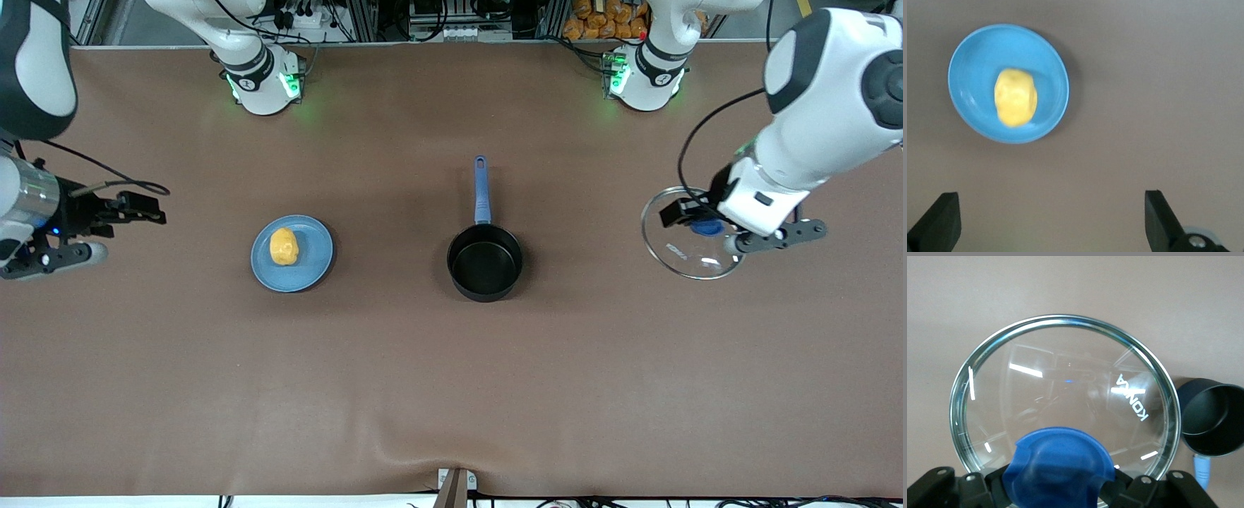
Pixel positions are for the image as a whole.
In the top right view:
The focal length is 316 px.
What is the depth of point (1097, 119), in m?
0.527
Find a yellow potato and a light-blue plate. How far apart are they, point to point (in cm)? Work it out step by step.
Yellow potato: pixel (1014, 97), depth ≈ 47.1 cm
Light-blue plate: pixel (973, 61), depth ≈ 51.1 cm
Offset in the image plane ≈ 9.4 cm
Depth offset = 51.1 − 47.1 = 4.0 cm
Straight-line distance = √(offset in the image plane² + depth offset²) = √(9.4² + 4.0²) = 10.2 cm
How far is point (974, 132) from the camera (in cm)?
56.5
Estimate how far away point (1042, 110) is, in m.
0.524
